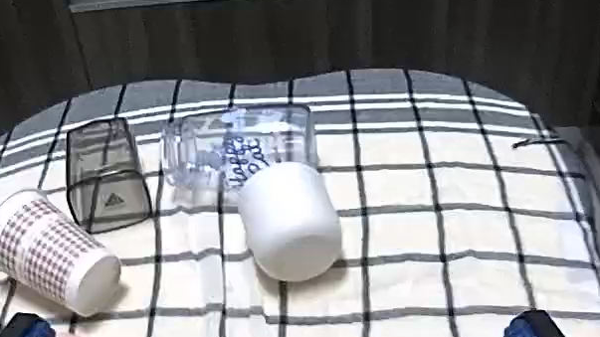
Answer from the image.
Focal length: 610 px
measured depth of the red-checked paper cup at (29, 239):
41.2 cm
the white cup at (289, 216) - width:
6.3 cm
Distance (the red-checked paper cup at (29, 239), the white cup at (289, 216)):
18.7 cm
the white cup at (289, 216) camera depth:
41.5 cm
